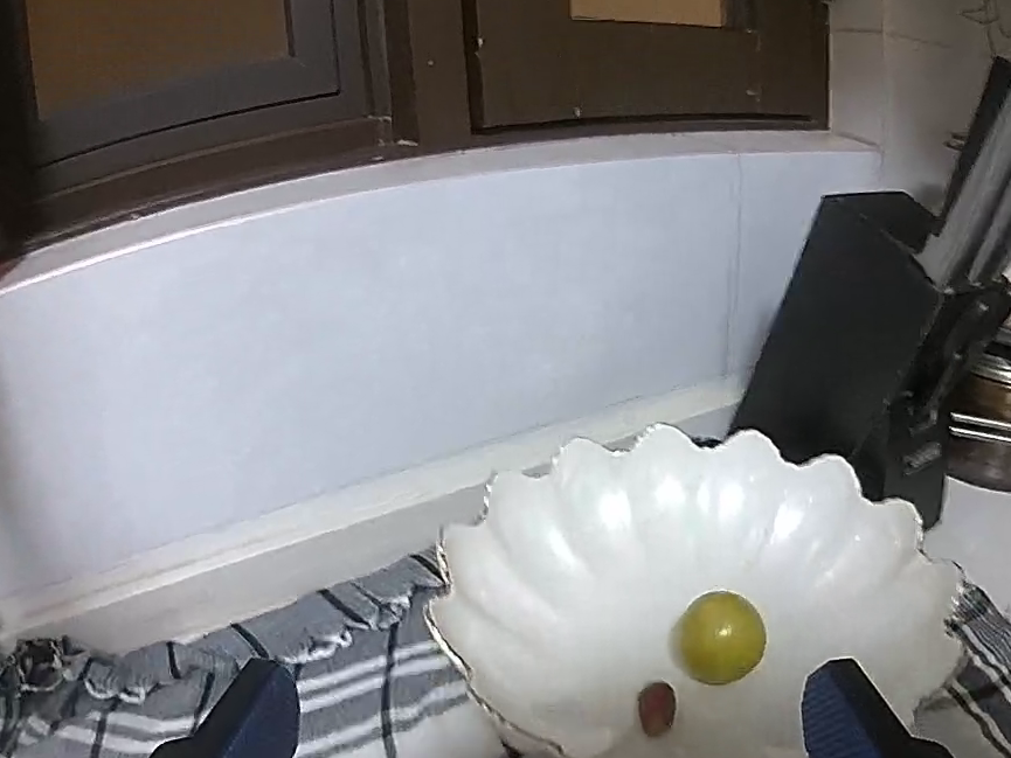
To place the black knife block at (866, 350) at the white scalloped bowl at (574, 577), the robot would have to move it horizontally to the left in the image.
In image terms, the vertical direction the white scalloped bowl at (574, 577) must move to reach the black knife block at (866, 350) is up.
to get centred horizontally in the frame, the green round fruit at (718, 635) needs to go left.
